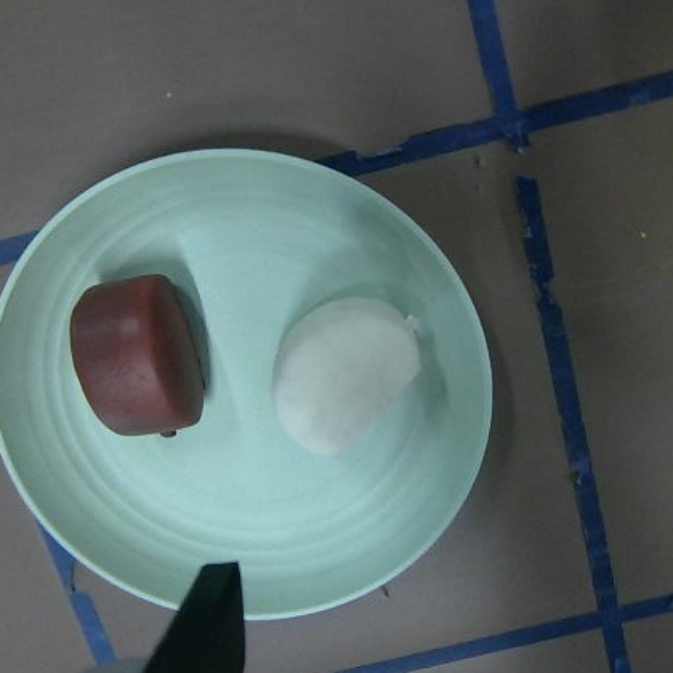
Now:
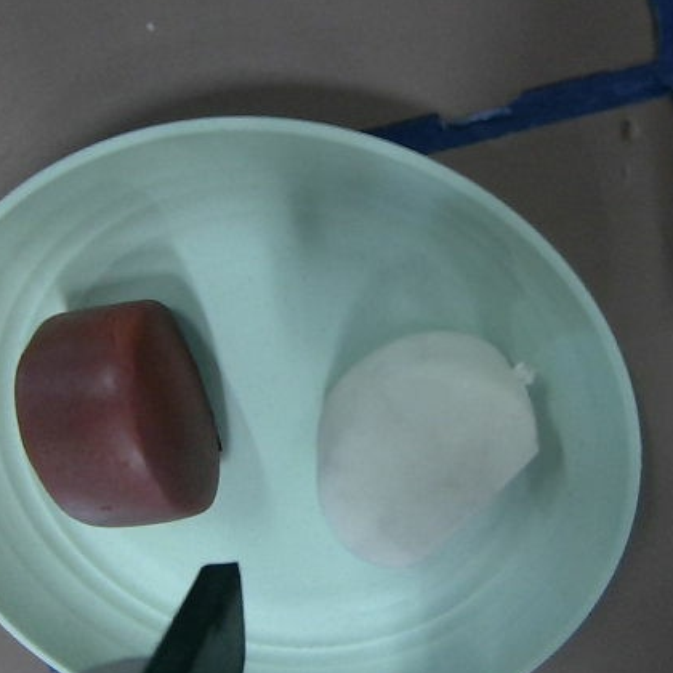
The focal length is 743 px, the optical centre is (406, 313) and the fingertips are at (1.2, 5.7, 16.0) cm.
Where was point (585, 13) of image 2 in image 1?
[447, 89]
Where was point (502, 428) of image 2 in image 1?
[397, 357]
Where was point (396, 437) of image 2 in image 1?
[324, 359]
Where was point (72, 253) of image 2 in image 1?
[108, 245]
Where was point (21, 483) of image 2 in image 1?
[61, 414]
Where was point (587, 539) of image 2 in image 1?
[463, 448]
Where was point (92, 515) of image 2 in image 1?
[118, 416]
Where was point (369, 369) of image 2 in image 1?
[309, 320]
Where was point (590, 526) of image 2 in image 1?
[465, 438]
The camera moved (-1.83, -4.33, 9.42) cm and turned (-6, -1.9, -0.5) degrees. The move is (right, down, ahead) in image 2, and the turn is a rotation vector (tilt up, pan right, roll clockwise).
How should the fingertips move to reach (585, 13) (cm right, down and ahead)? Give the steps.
Same point in image 1: (447, 89)
Lens distortion: small
Without the rotation = (447, 89) rotated by (6, 1.9, 0.5) degrees = (476, 1)
Shift in x = 476 − 585 = -109 px
Pixels from centre = 476 − 406 = 70 px
Depth = (focal length × move right − pixels from centre × move ahead) ÷ shift = (743 × (-1.83) − 70 × 9.42) ÷ (-109) = (-1359.69 − 659.4) ÷ (-109) = -2019.09 ÷ (-109) = 18.5 cm
Right of the camera = (x − centre x) × depth ÷ focal length = (585 − 406) × 18.5 ÷ 743 = 4.5 cm
Down from the camera = (y − centre y) × depth ÷ focal length = (13 − 313) × 18.5 ÷ 743 = -7.5 cm
Offset = (right, down, depth) − fingertips = (4.5, -7.5, 18.5) − (1.2, 5.7, 16.0) = (3.3, -13.2, 2.5) cm
Between the fingers? no
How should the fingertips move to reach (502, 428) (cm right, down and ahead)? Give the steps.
Same point in image 1: (397, 357)
Lens distortion: small
Without the rotation = (397, 357) rotated by (6, 1.9, 0.5) degrees = (422, 279)
Shift in y = 279 − 428 = -149 px
Pixels from centre = 279 − 313 = -34 px
Depth = (focal length × move down − pixels from centre × move ahead) ÷ shift = (743 × (-4.33) − (-34) × 9.42) ÷ (-149) = (-3217.19 − (-320.28)) ÷ (-149) = -2896.91 ÷ (-149) = 19.4 cm
Right of the camera = (x − centre x) × depth ÷ focal length = (502 − 406) × 19.4 ÷ 743 = 2.5 cm
Down from the camera = (y − centre y) × depth ÷ focal length = (428 − 313) × 19.4 ÷ 743 = 3.0 cm
Offset = (right, down, depth) − fingertips = (2.5, 3.0, 19.4) − (1.2, 5.7, 16.0) = (1.3, -2.7, 3.4) cm
Between the fingers? no
